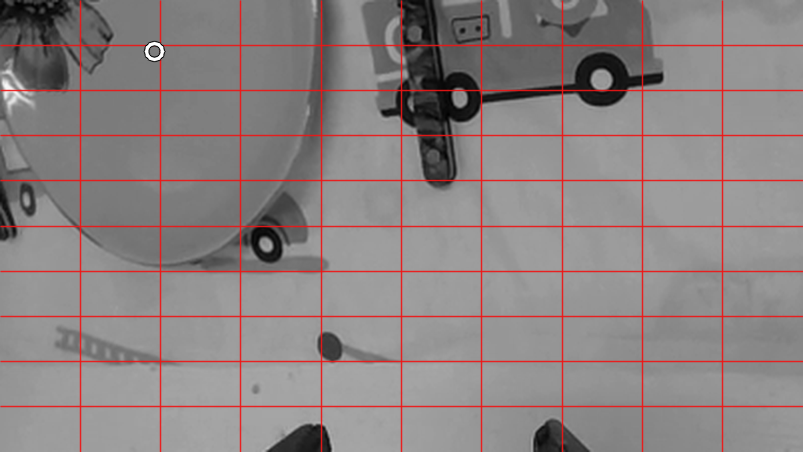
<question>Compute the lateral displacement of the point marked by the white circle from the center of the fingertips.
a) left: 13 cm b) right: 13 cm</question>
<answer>a)</answer>
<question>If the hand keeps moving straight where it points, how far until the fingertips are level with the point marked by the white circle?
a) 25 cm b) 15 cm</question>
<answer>a)</answer>
